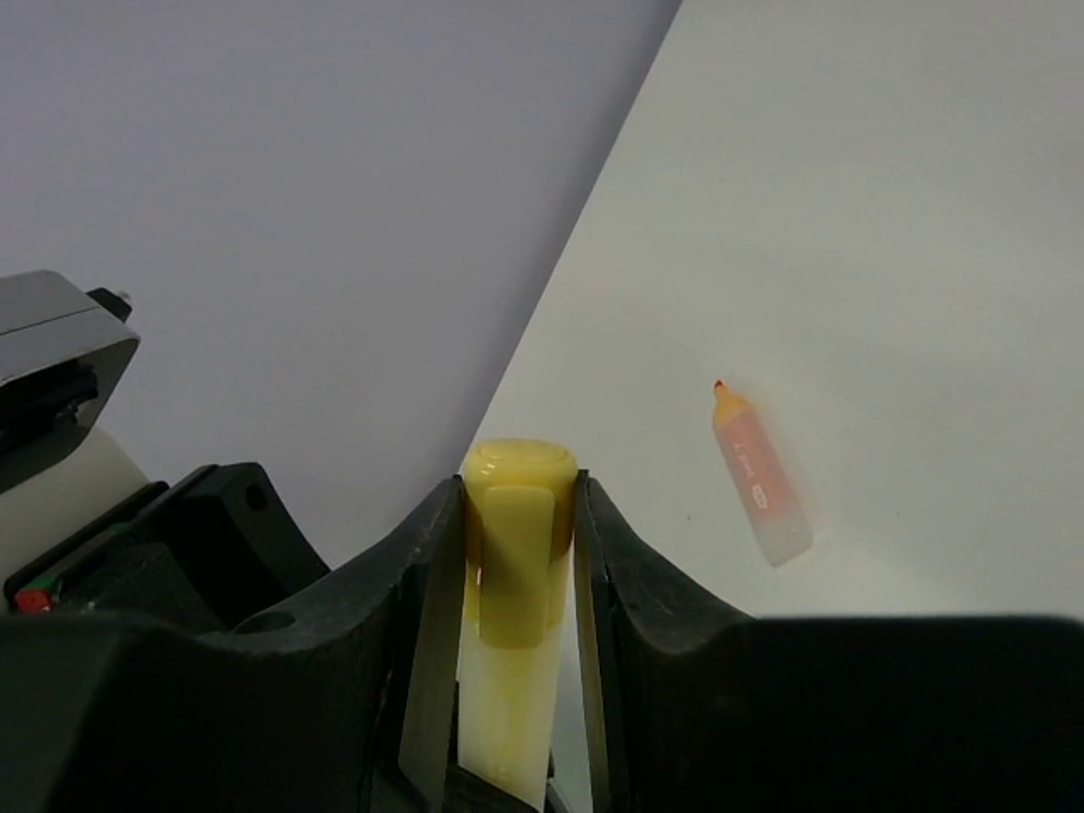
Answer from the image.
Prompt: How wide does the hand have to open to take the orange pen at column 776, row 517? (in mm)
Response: 23 mm

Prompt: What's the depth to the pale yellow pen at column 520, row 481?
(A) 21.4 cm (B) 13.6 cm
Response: B

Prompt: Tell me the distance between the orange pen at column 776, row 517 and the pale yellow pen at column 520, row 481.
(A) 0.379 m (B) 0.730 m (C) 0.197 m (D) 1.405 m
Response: C

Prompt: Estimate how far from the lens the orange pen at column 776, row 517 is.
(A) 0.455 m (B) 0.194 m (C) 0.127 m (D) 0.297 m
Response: D

